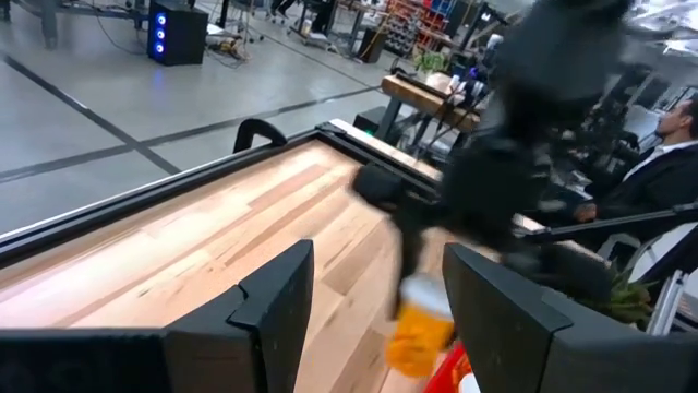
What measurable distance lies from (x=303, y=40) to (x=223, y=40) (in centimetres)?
182.6

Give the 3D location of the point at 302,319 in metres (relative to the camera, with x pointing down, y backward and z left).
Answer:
(0.033, -0.097, 0.013)

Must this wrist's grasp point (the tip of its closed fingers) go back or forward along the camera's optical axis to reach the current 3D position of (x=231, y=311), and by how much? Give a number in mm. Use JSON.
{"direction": "back", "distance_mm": 46}

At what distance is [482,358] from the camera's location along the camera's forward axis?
8.4 cm

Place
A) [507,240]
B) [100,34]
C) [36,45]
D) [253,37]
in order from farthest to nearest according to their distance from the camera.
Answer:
[253,37] > [100,34] > [36,45] > [507,240]

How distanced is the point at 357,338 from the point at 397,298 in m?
0.17

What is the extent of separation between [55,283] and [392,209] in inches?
13.08

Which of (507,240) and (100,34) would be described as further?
(100,34)

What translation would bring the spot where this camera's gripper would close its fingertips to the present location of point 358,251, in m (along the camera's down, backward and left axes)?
(0.060, -0.427, 0.000)

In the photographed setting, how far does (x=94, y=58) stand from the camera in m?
2.91

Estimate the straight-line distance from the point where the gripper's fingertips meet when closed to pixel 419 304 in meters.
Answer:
0.14

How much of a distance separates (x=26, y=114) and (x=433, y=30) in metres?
3.83

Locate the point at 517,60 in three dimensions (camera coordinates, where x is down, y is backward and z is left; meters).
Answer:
(-0.077, -0.193, -0.092)

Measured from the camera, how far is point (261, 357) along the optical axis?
2.58 inches

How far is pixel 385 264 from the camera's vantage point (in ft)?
1.75

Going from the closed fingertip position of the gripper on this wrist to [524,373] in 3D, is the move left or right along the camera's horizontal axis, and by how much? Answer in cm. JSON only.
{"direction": "right", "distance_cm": 2.3}

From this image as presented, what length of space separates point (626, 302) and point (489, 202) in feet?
1.44

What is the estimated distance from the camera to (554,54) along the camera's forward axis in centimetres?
19.0

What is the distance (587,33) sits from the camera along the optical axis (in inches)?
7.40

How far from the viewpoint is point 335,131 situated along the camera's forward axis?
859 millimetres

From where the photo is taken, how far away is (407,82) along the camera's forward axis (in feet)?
5.94

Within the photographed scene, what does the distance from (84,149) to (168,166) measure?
17.09 inches

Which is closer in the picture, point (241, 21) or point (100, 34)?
point (100, 34)

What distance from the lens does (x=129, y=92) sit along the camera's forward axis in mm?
2631

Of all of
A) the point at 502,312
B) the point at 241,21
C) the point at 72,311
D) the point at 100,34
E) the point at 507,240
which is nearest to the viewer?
the point at 502,312

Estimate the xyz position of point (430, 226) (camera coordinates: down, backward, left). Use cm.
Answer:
(2.1, -26.9, -6.0)

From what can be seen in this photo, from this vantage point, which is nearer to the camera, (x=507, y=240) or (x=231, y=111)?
(x=507, y=240)
